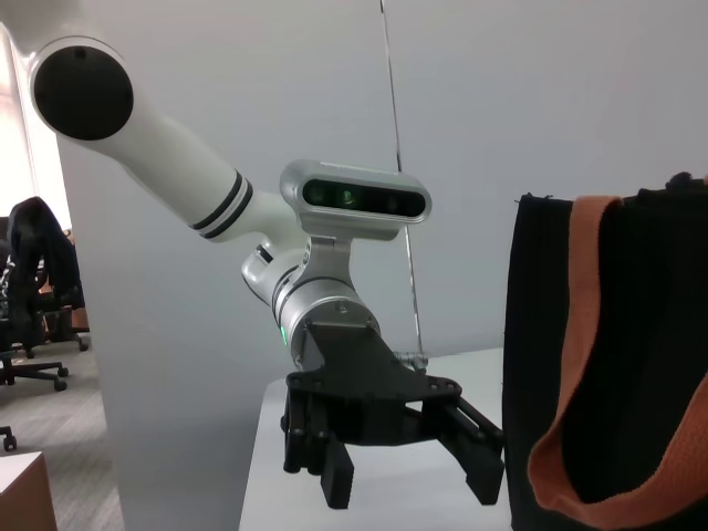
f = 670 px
Question: Estimate the camera's range to the spot at pixel (19,282).
Answer: 3.510 m.

Question: Can you tell if the spot at pixel (434,225) is more than 0.4 m away from the camera? (Y/N)
Answer: Y.

Question: Tell me the distance from the camera to the spot at pixel (167,111).
Answer: 0.779 m.

Question: The spot at pixel (465,323) is how far from the camera?
Answer: 0.832 m.

Question: depth from camera for the spot at pixel (194,25)
Answer: 0.772 m.

Question: Range to the spot at pixel (506,187)?
Answer: 0.820 m.

Question: Give me the range from the camera to the spot at pixel (465,25).
Answer: 0.798 m.

Question: how far is the spot at pixel (194,25) from the spot at pixel (465,25) in real life
Answer: 0.315 m.

